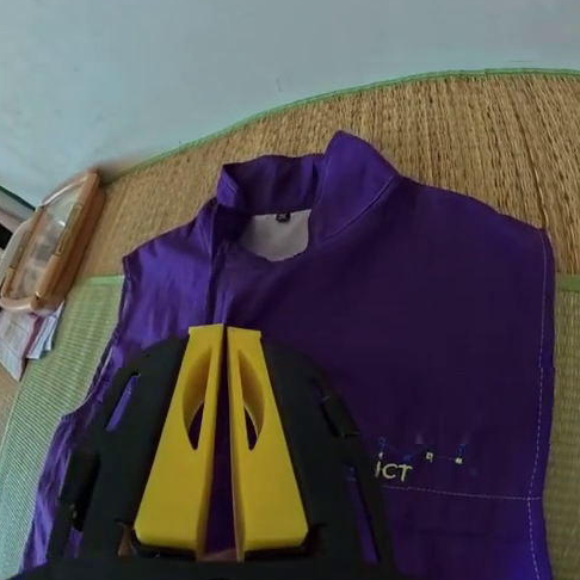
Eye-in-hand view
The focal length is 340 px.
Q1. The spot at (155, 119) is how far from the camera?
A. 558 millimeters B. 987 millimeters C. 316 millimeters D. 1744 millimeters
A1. A

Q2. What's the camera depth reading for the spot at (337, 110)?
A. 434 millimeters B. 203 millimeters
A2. A

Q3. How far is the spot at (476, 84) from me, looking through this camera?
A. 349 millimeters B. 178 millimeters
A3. A

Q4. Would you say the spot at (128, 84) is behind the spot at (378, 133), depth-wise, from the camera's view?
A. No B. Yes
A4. B

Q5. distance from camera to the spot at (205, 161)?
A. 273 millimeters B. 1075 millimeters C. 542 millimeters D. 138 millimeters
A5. C

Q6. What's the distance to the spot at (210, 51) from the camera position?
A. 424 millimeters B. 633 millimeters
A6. A

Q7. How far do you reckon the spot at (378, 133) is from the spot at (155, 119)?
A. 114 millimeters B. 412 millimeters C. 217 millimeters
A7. B

